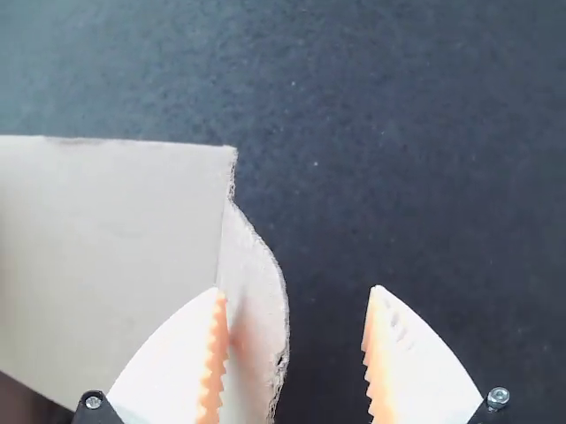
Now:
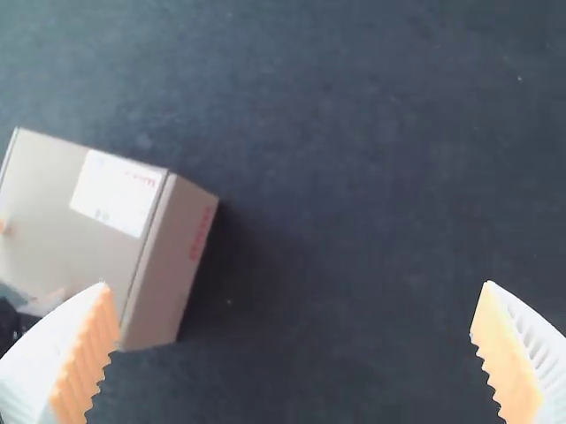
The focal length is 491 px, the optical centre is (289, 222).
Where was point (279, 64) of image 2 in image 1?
[391, 267]
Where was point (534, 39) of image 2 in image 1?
out of view
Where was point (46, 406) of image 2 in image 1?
on the gripper
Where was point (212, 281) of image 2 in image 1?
out of view
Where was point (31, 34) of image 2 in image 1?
[24, 117]
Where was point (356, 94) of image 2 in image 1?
[499, 332]
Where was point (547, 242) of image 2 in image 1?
out of view
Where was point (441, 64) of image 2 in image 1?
out of view
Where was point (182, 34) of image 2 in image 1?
[239, 179]
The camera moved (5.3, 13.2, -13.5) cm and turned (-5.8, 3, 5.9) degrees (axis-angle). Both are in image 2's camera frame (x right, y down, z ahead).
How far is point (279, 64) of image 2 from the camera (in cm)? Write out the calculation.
Same point in image 1: (391, 267)
Lens distortion: too large to triangulate
Depth by eye ≈ 40.8 cm
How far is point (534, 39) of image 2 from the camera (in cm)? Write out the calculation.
Same point in image 1: out of view, so can't triangulate
Depth by eye ≈ 36.5 cm
